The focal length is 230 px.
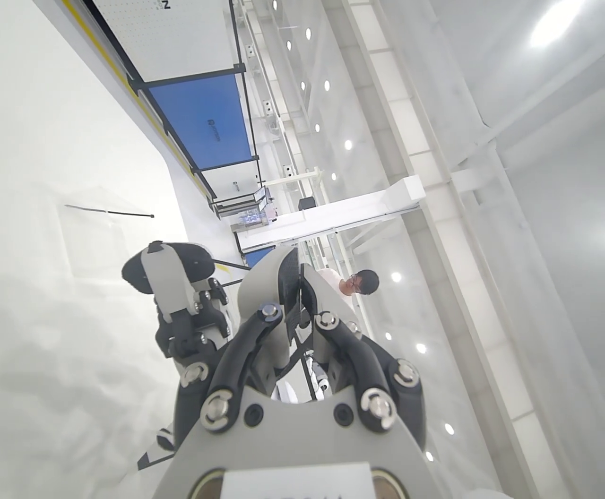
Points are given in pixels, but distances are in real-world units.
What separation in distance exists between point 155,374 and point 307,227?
339.9 cm

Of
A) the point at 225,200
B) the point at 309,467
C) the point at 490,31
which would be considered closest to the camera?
the point at 309,467

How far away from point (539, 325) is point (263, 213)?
158.63 inches

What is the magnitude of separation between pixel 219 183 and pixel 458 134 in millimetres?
3314

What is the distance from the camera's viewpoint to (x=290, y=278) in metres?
0.11

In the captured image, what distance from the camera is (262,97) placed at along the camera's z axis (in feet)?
14.05

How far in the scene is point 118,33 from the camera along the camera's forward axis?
1.38 m

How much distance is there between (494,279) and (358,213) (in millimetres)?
1891

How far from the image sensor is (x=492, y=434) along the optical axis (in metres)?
2.79

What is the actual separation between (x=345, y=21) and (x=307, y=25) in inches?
36.12

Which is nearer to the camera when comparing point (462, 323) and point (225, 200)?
point (462, 323)

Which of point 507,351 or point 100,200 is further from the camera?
point 507,351

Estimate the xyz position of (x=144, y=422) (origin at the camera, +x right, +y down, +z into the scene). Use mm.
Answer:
(-187, 192, 253)

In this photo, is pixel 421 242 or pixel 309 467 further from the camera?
pixel 421 242

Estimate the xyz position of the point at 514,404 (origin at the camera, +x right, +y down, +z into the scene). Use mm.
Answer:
(2560, 1679, 2418)

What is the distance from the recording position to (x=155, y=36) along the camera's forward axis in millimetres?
1472

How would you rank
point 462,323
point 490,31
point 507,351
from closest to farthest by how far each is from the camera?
point 490,31 → point 507,351 → point 462,323

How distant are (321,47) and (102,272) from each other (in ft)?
16.97

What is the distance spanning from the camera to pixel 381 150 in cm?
330.6

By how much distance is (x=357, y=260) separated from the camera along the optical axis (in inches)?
189.09

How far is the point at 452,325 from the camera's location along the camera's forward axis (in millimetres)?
3036

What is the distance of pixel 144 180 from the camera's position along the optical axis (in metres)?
0.45

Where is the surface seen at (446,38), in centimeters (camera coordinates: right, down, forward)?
(162.7, -248.3, 223.8)
